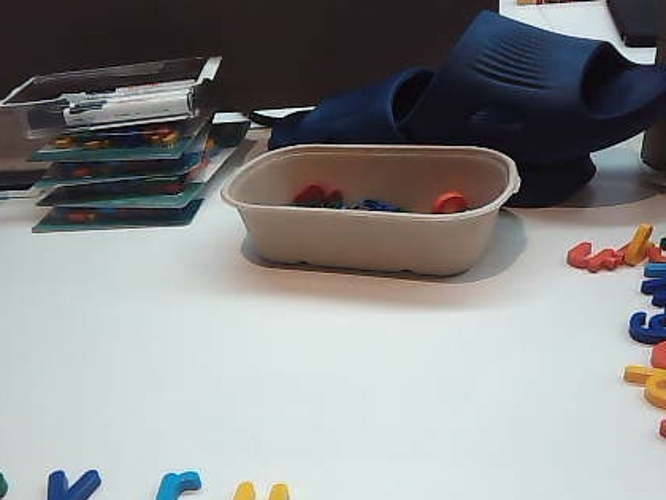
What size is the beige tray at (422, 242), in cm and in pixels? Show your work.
Real span ≈ 16.0 cm
Edges: (235, 207), (496, 210)
Span in the image = √((496 - 235)² + (210 - 207)²) = 261 px
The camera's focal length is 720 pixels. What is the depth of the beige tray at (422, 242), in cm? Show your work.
Distance = focal length · real span / span in the image = 720 · 16.0 / 261 = 44.1 cm
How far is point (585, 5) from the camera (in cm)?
106.8
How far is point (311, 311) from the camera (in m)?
0.43
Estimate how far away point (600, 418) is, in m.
0.33
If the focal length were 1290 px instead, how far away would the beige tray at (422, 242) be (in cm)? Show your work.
Distance = focal length · real span / span in the image = 1290 · 16.0 / 261 = 79.1 cm
